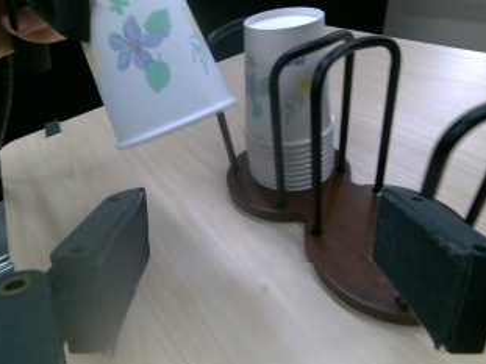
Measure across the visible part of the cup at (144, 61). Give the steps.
True span ≈ 5.5 cm
Opposite edges: (96, 79), (205, 40)
Span in the image = √((205 − 96)² + (79 − 40)²) = 116 px
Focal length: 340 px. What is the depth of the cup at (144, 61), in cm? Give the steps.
Distance from the camera = focal length × true span ÷ span in the image = 340 × 5.5 ÷ 116 = 16.1 cm
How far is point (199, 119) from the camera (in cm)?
15.5
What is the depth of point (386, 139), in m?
0.23
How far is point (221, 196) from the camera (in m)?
0.30
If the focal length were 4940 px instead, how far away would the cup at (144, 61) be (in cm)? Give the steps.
Distance from the camera = focal length × true span ÷ span in the image = 4940 × 5.5 ÷ 116 = 234.2 cm
